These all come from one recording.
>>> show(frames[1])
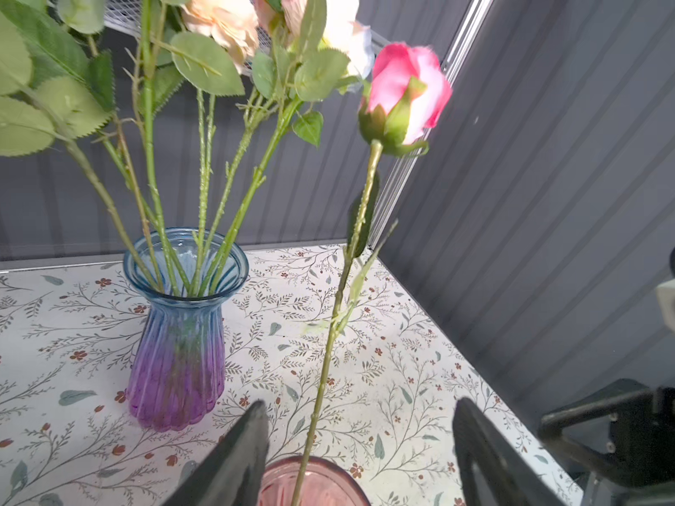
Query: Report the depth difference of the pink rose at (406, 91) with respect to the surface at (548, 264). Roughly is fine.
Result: -397 mm
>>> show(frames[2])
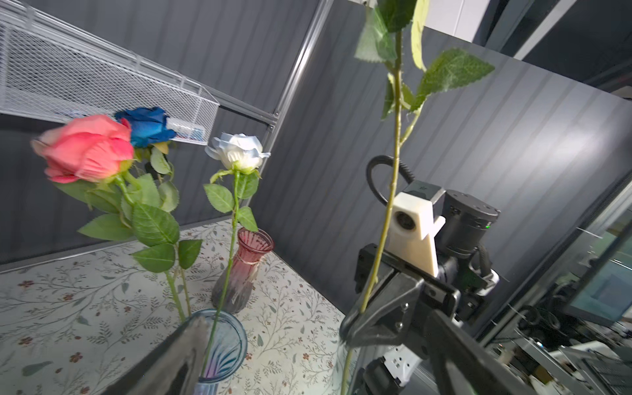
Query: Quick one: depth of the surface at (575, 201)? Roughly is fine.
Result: 599 mm
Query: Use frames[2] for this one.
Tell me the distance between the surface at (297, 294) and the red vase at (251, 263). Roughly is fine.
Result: 307 mm
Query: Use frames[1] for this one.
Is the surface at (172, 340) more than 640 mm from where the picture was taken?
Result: no
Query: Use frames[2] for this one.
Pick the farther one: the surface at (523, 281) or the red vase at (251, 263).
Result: the surface at (523, 281)
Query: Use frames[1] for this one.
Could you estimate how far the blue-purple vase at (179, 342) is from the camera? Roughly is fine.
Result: 293 mm
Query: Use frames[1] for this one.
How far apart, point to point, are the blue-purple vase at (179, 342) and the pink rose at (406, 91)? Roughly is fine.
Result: 289 mm
